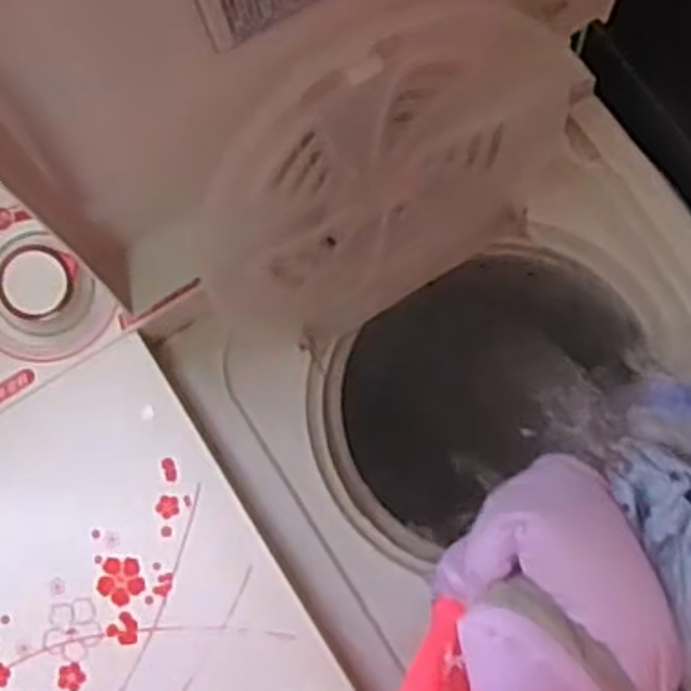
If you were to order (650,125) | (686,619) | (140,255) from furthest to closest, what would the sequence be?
1. (650,125)
2. (140,255)
3. (686,619)

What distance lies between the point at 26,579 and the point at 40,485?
5.2 centimetres

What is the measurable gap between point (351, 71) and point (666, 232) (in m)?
0.255

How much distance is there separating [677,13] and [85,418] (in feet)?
1.863

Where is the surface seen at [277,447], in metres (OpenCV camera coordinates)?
(-0.041, 0.062, 0.605)

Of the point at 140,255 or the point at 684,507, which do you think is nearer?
the point at 684,507

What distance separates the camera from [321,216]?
0.560 metres

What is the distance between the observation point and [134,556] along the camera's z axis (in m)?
0.547

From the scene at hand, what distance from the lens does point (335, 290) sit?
23.99 inches

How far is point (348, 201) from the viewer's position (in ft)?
1.831

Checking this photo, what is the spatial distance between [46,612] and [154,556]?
6.6cm

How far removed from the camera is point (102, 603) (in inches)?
21.30

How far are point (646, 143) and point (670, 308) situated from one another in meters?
0.294

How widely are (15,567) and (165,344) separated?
157mm

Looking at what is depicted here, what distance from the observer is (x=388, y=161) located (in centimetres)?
55.1

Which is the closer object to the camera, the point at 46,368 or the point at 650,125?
the point at 46,368

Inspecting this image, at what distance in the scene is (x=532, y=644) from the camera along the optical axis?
18.09 inches

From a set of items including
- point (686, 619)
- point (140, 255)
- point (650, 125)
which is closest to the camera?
point (686, 619)

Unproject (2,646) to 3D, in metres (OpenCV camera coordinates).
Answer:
(-0.188, 0.165, 0.541)

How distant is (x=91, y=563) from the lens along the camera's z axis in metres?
0.546

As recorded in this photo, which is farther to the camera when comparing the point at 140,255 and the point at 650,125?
the point at 650,125

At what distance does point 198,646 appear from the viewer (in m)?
0.539

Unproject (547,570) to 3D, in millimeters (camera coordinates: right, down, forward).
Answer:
(94, 106, 473)
